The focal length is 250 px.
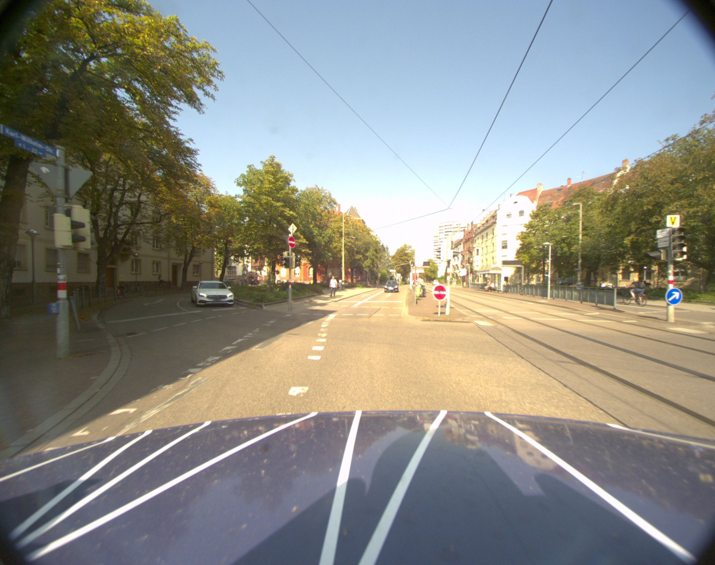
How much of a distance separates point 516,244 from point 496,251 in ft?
15.4

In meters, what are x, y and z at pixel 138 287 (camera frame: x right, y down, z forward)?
(-21.16, 0.19, 24.12)

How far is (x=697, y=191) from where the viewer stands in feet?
48.9

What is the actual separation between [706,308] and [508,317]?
14.5 m

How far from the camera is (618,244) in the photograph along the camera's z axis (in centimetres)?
2147

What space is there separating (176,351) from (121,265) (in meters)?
28.0

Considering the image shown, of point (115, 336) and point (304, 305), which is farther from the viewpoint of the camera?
point (304, 305)

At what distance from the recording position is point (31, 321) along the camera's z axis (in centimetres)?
886

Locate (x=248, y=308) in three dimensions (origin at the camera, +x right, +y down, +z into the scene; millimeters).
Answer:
(-6258, 1341, 14303)

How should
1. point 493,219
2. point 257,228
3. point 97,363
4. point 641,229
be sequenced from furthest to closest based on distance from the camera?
point 493,219, point 641,229, point 257,228, point 97,363

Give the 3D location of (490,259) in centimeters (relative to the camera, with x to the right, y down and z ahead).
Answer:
(3338, -662, 6396)

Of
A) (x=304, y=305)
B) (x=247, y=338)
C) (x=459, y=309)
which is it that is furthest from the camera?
(x=304, y=305)

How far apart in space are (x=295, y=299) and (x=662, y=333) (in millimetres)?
17089

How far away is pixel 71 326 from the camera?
323 inches

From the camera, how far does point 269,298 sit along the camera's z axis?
15192mm

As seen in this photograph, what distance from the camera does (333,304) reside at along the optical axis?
1715 cm

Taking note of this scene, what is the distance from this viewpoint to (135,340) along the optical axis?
23.7 ft

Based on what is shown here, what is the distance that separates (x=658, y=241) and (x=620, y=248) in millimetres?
18546

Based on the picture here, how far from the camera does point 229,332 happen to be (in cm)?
791

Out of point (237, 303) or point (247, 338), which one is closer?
point (247, 338)

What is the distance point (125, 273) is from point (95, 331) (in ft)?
80.1

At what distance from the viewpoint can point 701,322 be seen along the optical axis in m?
9.47

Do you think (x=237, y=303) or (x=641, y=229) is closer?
(x=237, y=303)
